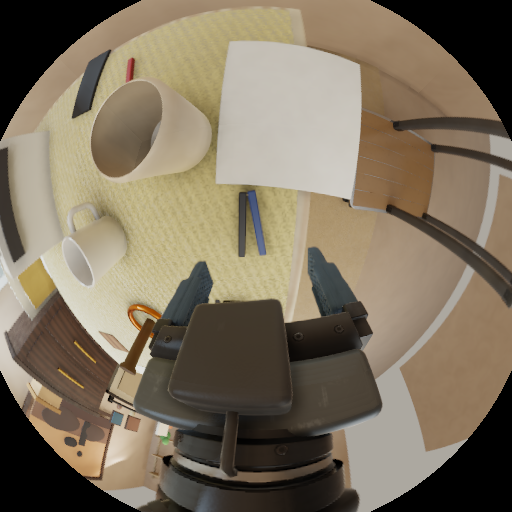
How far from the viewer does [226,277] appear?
0.266 m

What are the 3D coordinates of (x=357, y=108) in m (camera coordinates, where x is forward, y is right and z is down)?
(0.131, 0.132, -0.192)

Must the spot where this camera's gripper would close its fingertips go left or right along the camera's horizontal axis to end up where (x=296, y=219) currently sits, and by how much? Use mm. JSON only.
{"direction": "right", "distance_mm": 55}

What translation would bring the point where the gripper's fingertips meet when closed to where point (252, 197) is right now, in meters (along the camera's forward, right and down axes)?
(0.037, -0.006, -0.080)

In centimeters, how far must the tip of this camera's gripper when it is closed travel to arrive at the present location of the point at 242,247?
7.6

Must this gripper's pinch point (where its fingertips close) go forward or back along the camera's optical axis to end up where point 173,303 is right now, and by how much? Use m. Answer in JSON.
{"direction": "back", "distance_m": 0.053}

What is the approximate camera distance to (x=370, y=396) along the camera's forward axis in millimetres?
32

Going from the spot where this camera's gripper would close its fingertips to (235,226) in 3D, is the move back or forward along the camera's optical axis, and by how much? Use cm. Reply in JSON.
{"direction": "forward", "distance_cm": 6.6}

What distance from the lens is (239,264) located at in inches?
9.98

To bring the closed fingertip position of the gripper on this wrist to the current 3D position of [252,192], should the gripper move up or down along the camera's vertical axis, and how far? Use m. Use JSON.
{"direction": "up", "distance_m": 0.086}

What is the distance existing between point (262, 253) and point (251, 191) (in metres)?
0.085

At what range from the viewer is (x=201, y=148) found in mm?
149

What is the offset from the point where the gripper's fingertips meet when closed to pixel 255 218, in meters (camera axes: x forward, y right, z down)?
(0.050, -0.002, -0.057)

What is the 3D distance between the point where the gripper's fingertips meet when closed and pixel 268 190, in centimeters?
10.1

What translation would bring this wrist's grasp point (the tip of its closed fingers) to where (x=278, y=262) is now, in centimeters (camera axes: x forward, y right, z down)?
(9.3, 3.2, 0.0)

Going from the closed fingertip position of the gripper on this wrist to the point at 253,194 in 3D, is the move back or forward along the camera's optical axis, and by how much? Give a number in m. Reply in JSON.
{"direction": "forward", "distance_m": 0.035}

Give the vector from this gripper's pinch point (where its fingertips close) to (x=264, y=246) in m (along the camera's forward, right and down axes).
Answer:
(0.069, 0.010, -0.023)

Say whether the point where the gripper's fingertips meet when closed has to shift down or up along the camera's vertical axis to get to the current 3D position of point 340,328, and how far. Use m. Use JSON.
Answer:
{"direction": "down", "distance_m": 0.020}
